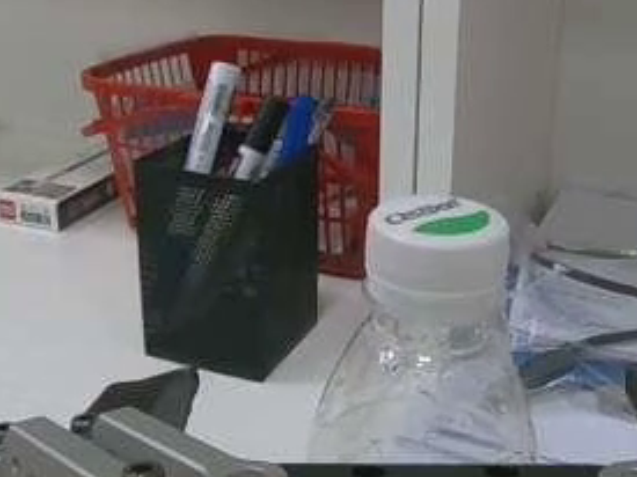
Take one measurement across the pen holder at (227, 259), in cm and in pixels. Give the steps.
Actual span ≈ 9.4 cm
Edges: (140, 259), (316, 259)
Span in the image = 316 − 140 = 176 px
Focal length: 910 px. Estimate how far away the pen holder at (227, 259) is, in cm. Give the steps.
Distance from the camera = focal length × actual span / span in the image = 910 × 9.4 / 176 = 48.6 cm
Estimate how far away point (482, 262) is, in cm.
19.7
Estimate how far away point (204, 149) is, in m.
0.491
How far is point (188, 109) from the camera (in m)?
0.558
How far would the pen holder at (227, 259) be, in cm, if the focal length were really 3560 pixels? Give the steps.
Distance from the camera = focal length × actual span / span in the image = 3560 × 9.4 / 176 = 190.1 cm
